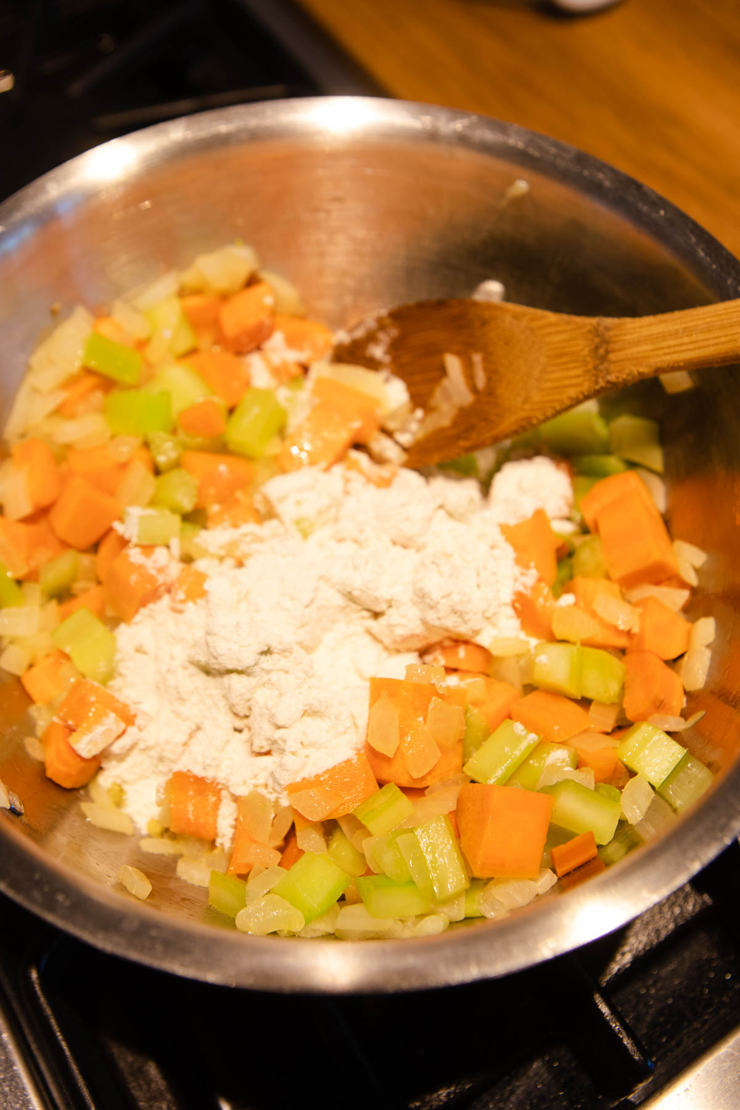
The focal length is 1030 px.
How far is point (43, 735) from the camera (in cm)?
23.5
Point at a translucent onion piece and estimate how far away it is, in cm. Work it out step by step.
Location: (270, 917)
Opposite edges: (237, 917), (303, 916)
Span in pixels = sqrt((303 - 237)**2 + (917 - 916)**2) = 66 px
Physical span ~ 1.3 cm
Depth = focal length * physical span / span in pixels = 1030 * 1.3 / 66 = 20.3 cm
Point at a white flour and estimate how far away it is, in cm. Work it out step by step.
Location: (314, 626)
Opposite edges: (101, 772), (550, 463)
Span in pixels = sqrt((550 - 101)**2 + (772 - 463)**2) = 545 px
Physical span ~ 12.7 cm
Depth = focal length * physical span / span in pixels = 1030 * 12.7 / 545 = 24.0 cm
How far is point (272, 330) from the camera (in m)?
0.292
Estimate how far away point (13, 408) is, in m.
0.261
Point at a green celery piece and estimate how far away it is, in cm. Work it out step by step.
Location: (443, 857)
Opposite edges: (431, 818), (454, 896)
Span in pixels = sqrt((454 - 431)**2 + (896 - 818)**2) = 81 px
Physical span ~ 1.6 cm
Depth = focal length * physical span / span in pixels = 1030 * 1.6 / 81 = 20.3 cm
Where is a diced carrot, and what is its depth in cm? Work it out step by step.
Location: (502, 829)
Opposite edges: (478, 782), (528, 878)
Span in pixels = sqrt((528 - 478)**2 + (878 - 782)**2) = 108 px
Physical span ~ 2.1 cm
Depth = focal length * physical span / span in pixels = 1030 * 2.1 / 108 = 20.0 cm
